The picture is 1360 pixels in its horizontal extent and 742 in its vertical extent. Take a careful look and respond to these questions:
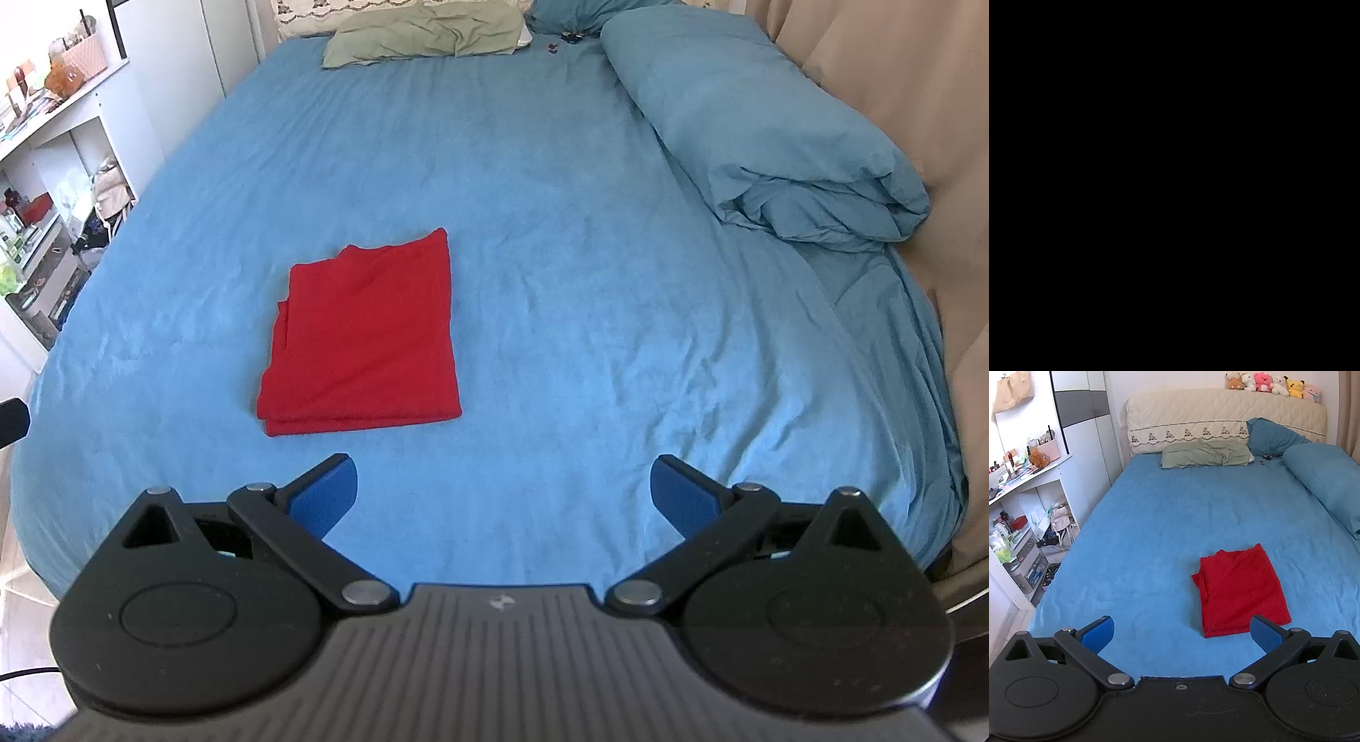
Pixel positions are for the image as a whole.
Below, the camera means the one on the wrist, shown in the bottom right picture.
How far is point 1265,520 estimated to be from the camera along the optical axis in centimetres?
80.3

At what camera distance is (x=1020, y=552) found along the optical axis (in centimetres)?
95.9

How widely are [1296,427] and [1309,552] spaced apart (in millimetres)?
1471

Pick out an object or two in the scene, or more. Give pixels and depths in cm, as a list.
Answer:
- green pillow (1204,454): 132.6 cm
- red garment (1241,591): 53.8 cm
- blue bed sheet (1155,531): 80.5 cm
- blue pillow (1272,438): 137.0 cm

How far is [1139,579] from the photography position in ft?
2.022

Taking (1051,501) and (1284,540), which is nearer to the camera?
(1284,540)

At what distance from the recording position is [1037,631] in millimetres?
475

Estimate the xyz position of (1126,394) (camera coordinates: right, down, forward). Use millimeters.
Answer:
(-436, -1434, 1428)

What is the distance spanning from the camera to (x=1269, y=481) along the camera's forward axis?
1092mm

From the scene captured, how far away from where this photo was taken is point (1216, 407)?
1408 mm

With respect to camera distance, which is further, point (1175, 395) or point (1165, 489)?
point (1175, 395)

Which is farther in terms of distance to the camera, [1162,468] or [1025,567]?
[1162,468]

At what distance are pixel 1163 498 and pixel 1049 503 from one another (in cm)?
74.1

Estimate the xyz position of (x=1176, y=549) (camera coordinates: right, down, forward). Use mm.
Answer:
(5, -25, 712)

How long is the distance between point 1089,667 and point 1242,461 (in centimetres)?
151.2

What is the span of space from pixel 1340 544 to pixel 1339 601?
29.8cm

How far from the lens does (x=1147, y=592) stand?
576mm

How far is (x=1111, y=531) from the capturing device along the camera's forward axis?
834 mm
